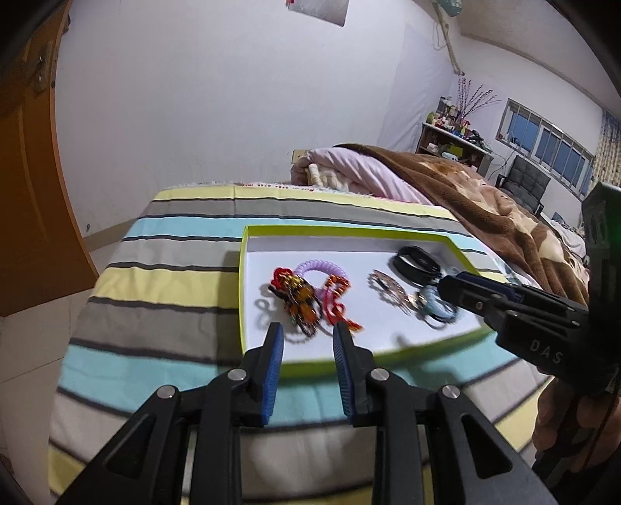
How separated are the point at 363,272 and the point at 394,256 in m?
0.051

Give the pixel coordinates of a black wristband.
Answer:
(417,262)

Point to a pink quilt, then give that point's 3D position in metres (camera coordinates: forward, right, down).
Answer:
(349,171), at (0.619, 0.121, -0.266)

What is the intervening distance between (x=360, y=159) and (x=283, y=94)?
31.59 inches

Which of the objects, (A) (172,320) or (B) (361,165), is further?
(B) (361,165)

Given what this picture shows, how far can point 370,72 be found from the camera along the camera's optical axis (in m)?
1.197

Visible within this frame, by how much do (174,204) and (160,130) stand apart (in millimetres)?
868

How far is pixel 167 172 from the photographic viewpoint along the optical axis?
0.966 meters

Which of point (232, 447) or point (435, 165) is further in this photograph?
point (435, 165)

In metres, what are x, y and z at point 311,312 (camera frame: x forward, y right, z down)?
(0.187, 0.004, 0.036)

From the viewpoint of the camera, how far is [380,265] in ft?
0.895

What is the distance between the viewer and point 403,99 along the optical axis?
1.528 metres

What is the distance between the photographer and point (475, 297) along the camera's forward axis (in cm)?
14.6

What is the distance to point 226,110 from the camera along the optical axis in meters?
0.939

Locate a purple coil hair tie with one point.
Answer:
(318, 269)

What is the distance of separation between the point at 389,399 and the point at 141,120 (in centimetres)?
121.9

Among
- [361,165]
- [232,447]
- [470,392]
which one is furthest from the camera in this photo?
[361,165]

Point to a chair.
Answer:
(524,179)

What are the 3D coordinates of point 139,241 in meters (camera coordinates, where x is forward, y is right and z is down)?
(0.240, -0.204, -0.032)

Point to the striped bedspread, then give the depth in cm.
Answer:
(163, 280), 20.5 cm

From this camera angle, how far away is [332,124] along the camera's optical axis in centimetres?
135.2

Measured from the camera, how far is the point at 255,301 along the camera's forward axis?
8.17 inches
